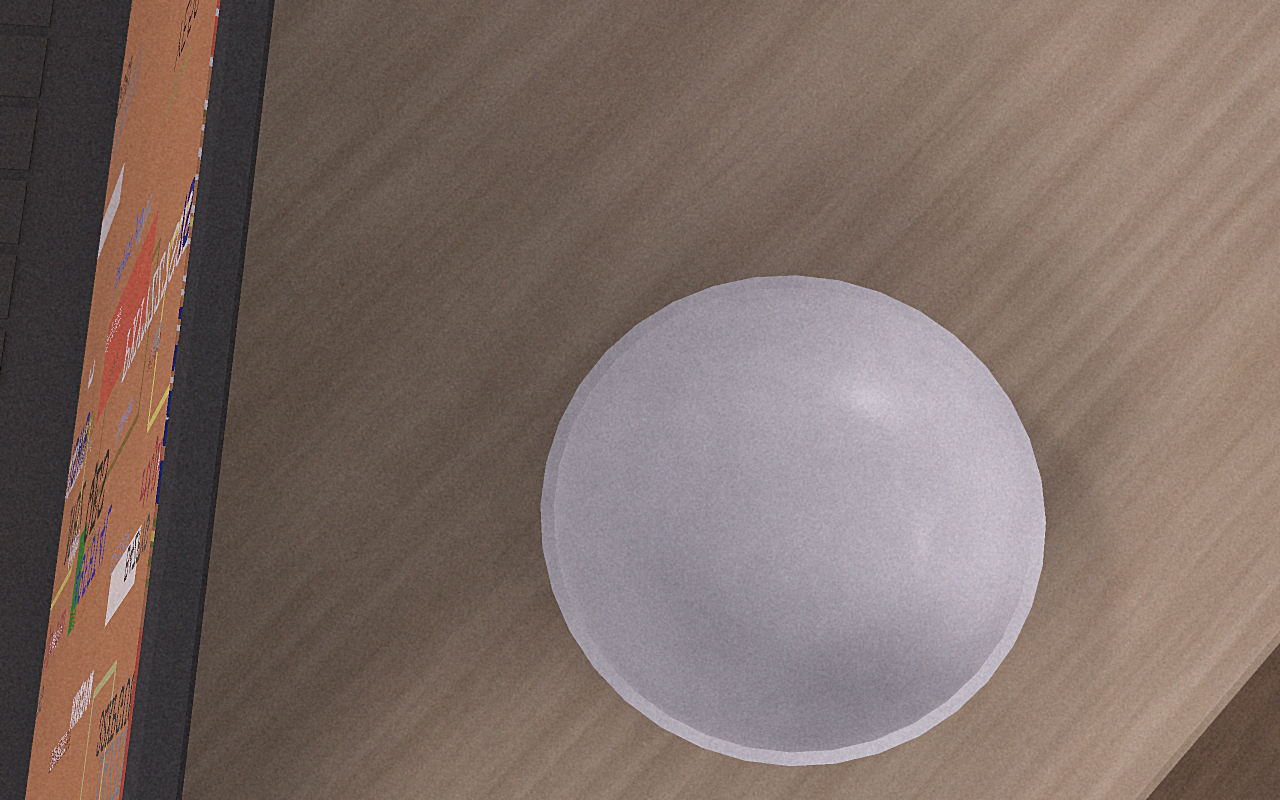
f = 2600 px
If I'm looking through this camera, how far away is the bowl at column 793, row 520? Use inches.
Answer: About 24.4 inches.
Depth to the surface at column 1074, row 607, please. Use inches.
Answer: About 24.4 inches.
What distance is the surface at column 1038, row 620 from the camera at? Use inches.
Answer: About 24.3 inches.
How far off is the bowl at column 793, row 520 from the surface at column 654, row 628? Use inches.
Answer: About 1.7 inches.
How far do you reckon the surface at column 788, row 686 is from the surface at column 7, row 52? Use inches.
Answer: About 9.7 inches.
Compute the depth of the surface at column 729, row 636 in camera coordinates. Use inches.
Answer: About 24.1 inches.
